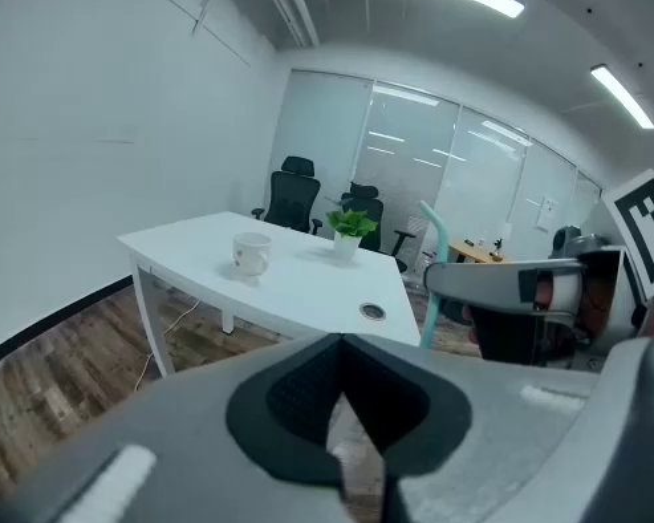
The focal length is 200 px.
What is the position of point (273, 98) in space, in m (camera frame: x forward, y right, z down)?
(2.023, -0.710, -2.050)

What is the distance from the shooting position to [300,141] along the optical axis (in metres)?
2.191

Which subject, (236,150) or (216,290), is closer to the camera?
(216,290)

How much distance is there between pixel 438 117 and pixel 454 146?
0.391 m

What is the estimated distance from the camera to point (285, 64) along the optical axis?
184.0 cm

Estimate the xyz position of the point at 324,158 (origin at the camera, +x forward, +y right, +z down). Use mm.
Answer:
(2214, -40, -1239)

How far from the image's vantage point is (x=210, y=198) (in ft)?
6.230

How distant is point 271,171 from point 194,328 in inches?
79.25

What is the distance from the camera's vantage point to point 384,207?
2.255 meters

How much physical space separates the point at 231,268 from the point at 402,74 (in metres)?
2.694

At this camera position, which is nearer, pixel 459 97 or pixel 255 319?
pixel 255 319

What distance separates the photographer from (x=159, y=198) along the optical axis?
1.345 meters

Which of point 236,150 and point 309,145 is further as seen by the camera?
point 309,145

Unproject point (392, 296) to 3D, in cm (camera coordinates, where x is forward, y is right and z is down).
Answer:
(56.6, 18.7, 10.5)

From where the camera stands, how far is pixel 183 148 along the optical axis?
135.9 cm

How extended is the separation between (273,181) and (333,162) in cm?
78.9

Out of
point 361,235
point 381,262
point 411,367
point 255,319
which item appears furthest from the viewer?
point 381,262

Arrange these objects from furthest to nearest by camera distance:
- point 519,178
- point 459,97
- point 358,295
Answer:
point 519,178 → point 459,97 → point 358,295

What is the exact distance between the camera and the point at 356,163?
84.58 inches

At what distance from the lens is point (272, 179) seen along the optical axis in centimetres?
189.8

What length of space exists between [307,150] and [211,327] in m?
2.117

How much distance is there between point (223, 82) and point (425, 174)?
2380mm

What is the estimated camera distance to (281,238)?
81.3 cm
